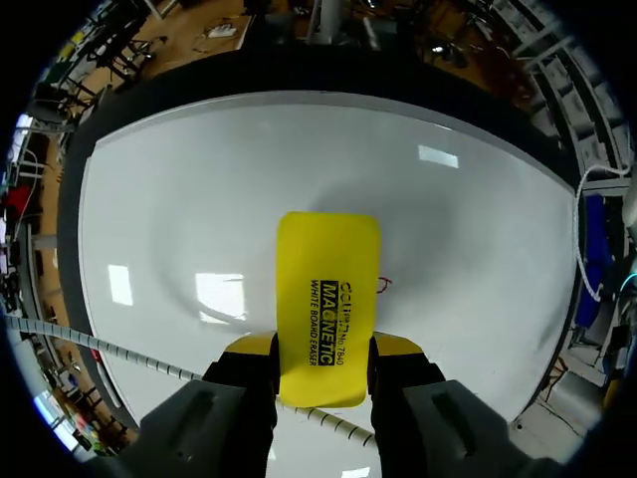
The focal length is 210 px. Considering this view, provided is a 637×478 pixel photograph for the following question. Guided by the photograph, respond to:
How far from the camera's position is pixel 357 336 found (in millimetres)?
86

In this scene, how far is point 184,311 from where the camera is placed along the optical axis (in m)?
0.151

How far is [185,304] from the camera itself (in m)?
0.151

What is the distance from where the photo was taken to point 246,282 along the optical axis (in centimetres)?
15.3

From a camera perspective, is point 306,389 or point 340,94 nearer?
point 306,389

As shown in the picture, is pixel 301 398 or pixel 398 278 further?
pixel 398 278

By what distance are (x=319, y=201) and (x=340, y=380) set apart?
4.67 inches

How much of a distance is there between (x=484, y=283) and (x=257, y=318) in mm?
218

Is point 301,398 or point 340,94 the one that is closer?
point 301,398

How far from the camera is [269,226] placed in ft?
0.499

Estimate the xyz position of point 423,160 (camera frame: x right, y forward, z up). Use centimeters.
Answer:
(8.5, 15.5, 7.0)

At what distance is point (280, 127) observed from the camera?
0.484 ft

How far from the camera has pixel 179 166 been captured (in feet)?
0.475

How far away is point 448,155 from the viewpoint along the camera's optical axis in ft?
0.509

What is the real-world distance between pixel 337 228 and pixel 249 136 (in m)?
0.119

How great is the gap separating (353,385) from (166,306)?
0.574ft

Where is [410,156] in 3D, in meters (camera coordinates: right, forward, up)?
(0.072, 0.154, 0.072)
